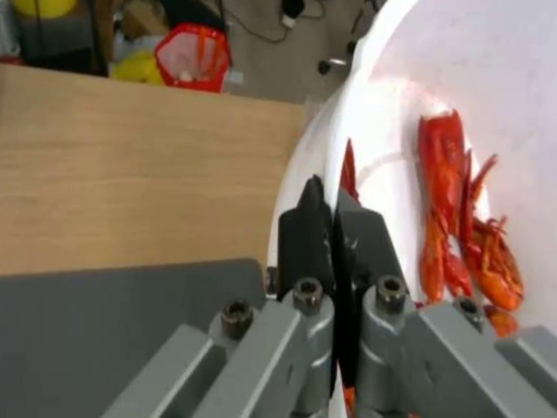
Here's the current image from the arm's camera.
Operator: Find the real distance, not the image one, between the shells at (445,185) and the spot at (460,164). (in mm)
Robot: 16
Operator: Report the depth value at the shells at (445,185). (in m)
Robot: 0.219
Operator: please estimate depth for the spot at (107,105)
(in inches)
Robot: 22.1
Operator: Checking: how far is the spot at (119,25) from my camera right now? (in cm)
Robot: 165.0
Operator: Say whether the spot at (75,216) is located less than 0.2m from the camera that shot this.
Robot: no
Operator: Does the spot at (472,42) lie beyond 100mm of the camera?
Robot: yes
